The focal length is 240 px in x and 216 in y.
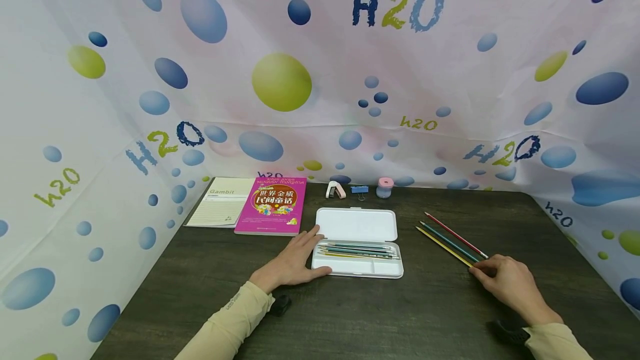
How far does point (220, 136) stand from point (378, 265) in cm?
53.5

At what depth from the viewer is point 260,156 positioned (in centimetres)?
68.7

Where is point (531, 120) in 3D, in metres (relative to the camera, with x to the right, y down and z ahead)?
(0.476, -0.149, 0.532)

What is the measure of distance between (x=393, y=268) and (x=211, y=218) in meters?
0.481

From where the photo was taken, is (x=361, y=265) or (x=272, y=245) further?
(x=272, y=245)

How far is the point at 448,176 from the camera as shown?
685 mm

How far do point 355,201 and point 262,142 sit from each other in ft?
1.058

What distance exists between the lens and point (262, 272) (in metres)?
0.446

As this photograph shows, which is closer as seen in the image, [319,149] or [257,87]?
[257,87]

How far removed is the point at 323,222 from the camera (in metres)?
0.602

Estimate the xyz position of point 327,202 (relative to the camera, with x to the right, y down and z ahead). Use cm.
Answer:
(2.0, 7.5, 69.0)

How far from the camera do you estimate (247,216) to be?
635 mm

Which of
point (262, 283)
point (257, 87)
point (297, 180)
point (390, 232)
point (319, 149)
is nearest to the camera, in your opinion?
point (262, 283)

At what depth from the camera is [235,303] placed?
0.398 meters

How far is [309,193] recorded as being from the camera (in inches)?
28.63

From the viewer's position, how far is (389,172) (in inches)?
27.12

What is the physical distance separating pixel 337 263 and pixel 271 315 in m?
0.173

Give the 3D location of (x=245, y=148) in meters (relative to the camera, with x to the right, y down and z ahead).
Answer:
(-0.211, -0.095, 0.658)

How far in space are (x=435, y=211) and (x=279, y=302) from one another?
484mm

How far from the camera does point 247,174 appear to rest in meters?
0.763

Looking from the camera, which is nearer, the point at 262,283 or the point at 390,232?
the point at 262,283

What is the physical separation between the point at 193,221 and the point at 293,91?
18.00 inches

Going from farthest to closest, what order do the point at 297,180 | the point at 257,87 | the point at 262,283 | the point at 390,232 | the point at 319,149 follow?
the point at 297,180
the point at 319,149
the point at 390,232
the point at 257,87
the point at 262,283
